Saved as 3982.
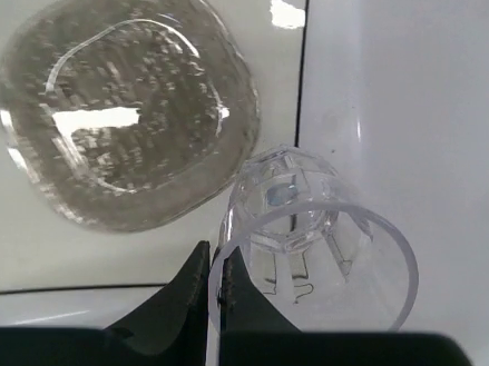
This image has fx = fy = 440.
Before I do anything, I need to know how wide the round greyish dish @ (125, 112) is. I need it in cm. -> 15.5
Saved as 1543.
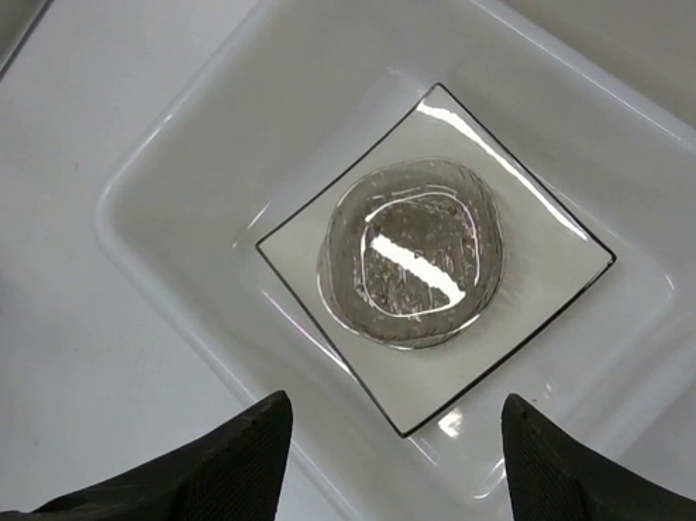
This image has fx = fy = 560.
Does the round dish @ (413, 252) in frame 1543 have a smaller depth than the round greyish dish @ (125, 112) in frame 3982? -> No.
